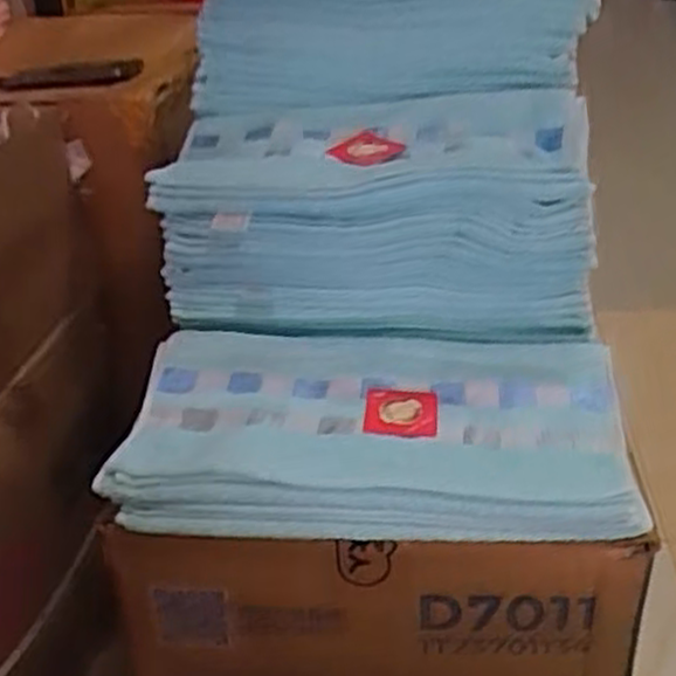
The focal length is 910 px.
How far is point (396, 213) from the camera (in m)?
0.700
